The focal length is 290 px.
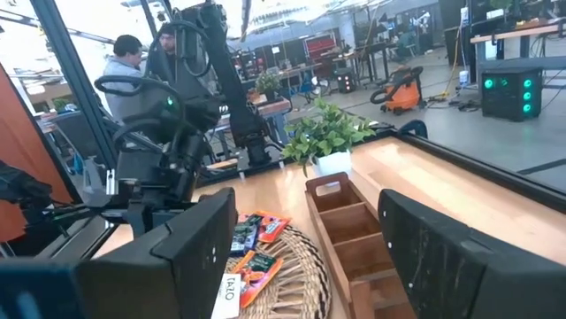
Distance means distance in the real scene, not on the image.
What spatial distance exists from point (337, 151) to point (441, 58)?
451.7 cm

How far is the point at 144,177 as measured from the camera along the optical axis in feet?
1.079

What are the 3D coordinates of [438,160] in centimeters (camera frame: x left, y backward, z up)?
(-31.0, -57.0, -0.4)

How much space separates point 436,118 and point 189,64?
11.553 feet

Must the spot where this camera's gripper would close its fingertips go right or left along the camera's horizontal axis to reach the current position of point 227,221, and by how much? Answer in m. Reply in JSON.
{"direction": "left", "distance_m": 0.028}

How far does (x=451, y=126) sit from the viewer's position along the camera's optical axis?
3.046m

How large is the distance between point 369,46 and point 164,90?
431.8 centimetres

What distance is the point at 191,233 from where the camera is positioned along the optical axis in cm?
7.0

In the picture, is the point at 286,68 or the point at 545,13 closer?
the point at 545,13

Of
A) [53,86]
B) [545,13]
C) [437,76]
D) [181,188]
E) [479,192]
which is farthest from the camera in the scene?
[437,76]

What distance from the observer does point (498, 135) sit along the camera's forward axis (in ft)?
8.332

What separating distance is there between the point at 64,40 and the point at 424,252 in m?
0.823

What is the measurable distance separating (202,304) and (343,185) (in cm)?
40.6

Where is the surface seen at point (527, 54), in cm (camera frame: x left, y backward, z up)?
(-253.3, -294.4, 107.9)

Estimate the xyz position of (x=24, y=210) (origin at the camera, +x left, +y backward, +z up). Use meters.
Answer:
(0.650, -0.715, -0.129)

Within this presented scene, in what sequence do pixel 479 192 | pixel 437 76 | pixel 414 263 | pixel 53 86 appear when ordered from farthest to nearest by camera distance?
pixel 437 76 → pixel 53 86 → pixel 479 192 → pixel 414 263

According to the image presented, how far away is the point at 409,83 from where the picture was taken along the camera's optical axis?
11.748 feet

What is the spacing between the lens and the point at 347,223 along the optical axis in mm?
394

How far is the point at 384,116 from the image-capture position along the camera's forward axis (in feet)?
11.400

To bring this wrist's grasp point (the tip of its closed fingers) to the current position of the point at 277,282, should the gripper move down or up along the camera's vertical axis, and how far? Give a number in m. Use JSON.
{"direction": "down", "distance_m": 0.132}

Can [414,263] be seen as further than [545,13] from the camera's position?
No

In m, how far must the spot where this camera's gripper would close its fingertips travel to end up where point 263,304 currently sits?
0.259

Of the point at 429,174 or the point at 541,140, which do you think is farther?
the point at 541,140

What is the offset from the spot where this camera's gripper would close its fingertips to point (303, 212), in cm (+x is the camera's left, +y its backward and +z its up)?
(-2.6, -40.0, -7.5)

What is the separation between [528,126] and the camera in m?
2.559

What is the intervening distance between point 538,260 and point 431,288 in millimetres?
26

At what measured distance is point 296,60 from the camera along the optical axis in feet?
13.298
